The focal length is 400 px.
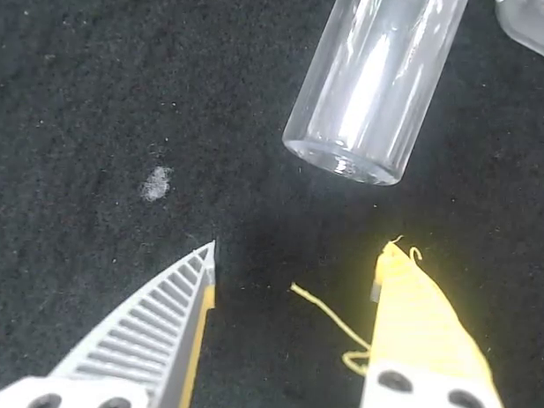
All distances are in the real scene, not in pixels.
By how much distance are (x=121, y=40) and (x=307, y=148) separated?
0.081 m

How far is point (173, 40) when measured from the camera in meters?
0.150

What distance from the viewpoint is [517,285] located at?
17.2cm

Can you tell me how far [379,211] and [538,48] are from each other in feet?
0.295

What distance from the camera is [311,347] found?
0.519ft

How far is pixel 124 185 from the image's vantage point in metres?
0.147

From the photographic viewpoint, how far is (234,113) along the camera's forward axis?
0.153 meters

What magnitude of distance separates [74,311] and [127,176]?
0.171ft

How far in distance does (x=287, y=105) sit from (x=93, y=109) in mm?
72

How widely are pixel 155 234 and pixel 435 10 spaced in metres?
0.122

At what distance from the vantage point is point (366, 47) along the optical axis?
0.125 meters

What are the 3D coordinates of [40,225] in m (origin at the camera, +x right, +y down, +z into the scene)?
(-0.082, 0.008, 0.142)

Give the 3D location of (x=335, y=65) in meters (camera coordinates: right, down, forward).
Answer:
(0.020, -0.044, 0.128)

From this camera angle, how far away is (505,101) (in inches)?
6.77

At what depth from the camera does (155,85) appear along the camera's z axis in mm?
148

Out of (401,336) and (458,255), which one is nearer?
(401,336)

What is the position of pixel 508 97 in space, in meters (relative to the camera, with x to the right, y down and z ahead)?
(0.100, -0.045, 0.172)

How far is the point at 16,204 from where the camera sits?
0.462 feet

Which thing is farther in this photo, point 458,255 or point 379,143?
point 458,255

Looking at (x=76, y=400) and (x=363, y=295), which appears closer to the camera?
(x=76, y=400)

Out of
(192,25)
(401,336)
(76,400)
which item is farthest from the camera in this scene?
(192,25)

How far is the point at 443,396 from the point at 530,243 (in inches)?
5.10

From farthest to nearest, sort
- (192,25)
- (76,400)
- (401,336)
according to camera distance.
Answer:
(192,25), (401,336), (76,400)
